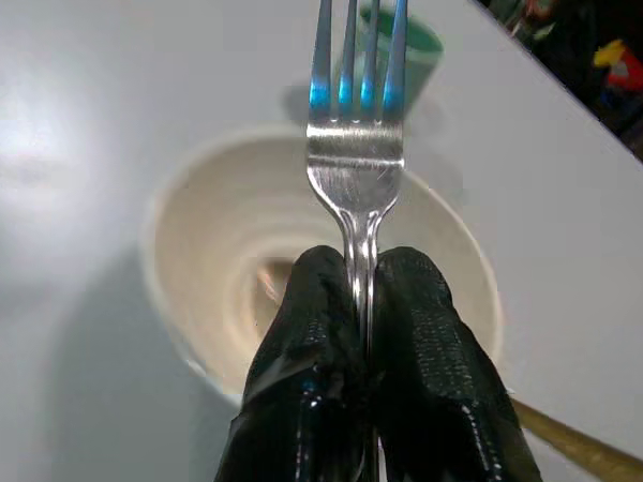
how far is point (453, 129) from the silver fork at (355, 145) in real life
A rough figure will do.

roughly 13 inches

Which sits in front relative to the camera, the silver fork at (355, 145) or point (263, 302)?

the silver fork at (355, 145)

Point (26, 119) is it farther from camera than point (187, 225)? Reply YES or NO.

YES

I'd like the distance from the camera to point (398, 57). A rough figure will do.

roughly 5 inches

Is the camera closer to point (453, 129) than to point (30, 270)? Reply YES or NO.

NO

